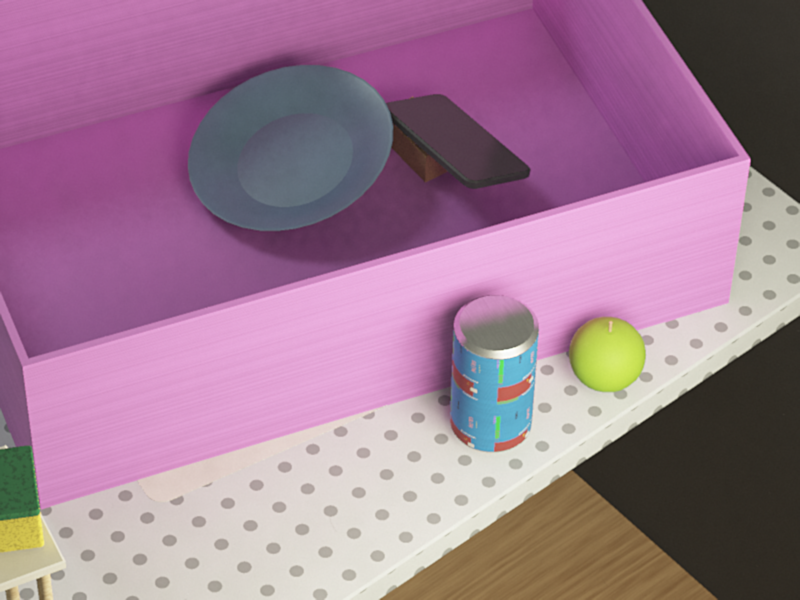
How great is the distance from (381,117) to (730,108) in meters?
0.48

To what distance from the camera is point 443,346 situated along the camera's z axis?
2.27 meters

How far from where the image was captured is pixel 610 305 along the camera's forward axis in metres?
2.31

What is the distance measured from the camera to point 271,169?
8.041 feet

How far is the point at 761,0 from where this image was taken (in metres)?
2.66

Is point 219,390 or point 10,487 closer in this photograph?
point 10,487

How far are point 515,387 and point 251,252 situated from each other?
1.024ft

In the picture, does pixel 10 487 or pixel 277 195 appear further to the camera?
pixel 277 195

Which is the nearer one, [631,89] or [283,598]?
[283,598]

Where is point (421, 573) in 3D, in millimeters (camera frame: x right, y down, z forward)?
(25, 318, 3296)

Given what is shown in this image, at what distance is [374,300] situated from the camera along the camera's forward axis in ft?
7.19

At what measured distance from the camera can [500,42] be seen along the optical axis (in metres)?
2.58

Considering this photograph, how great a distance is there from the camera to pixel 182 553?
2189 millimetres

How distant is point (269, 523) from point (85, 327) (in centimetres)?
25.5

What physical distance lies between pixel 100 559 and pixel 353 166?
0.44 metres

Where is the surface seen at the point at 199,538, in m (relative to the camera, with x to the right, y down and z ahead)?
(-0.156, 0.185, 2.199)

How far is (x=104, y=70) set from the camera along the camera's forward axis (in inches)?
96.91
